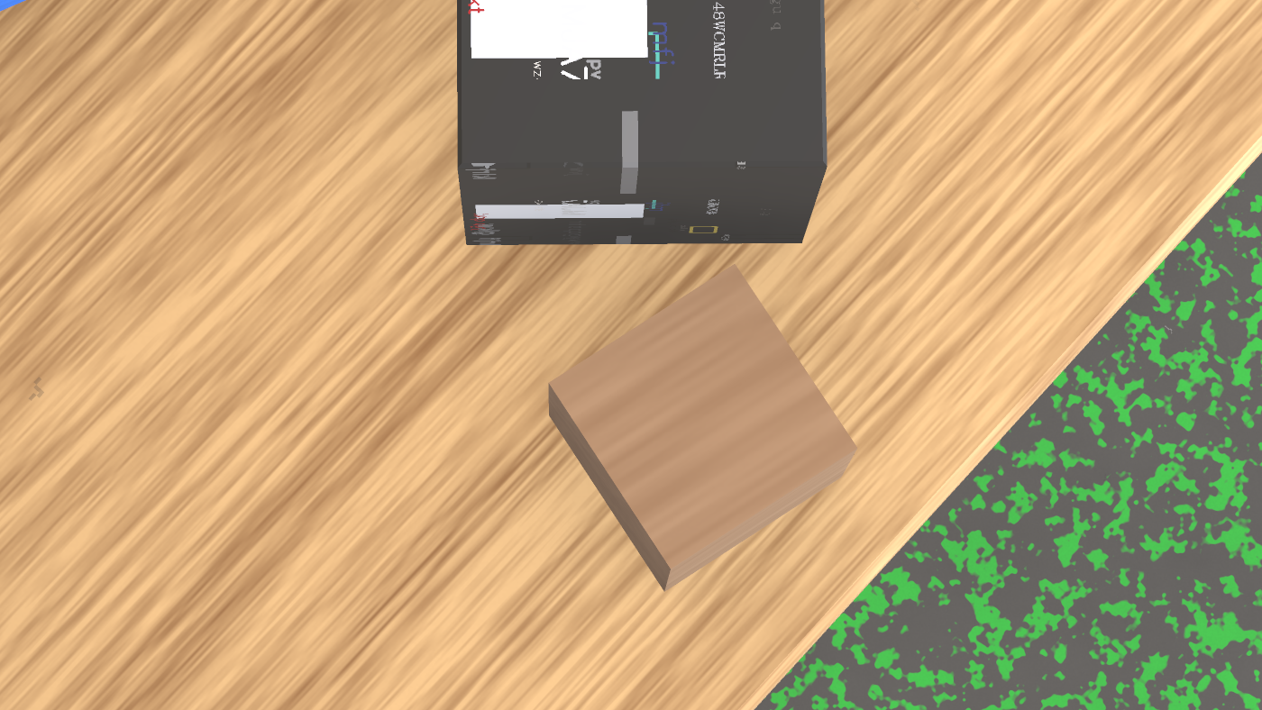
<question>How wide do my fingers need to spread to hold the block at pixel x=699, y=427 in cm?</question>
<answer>4.7cm</answer>
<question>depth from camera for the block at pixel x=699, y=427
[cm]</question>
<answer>72.3cm</answer>
